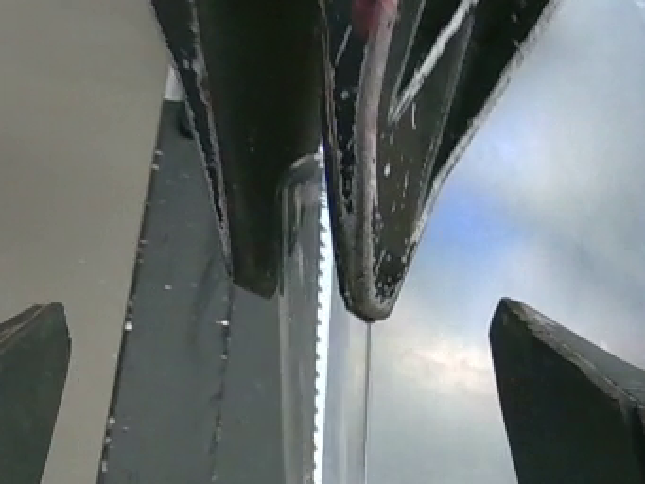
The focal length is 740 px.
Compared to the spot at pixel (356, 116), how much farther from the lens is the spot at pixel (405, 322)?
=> about 39.5 centimetres
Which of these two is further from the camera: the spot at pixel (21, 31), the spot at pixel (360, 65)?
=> the spot at pixel (21, 31)
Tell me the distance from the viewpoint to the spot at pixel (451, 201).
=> about 56.7 centimetres
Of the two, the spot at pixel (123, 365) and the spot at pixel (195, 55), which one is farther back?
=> the spot at pixel (123, 365)
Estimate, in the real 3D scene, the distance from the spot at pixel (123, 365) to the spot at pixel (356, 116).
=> about 32.4 centimetres
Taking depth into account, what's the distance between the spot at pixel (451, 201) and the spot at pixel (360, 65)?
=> about 46.5 centimetres
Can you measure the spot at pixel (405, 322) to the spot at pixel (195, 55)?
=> about 40.2 centimetres
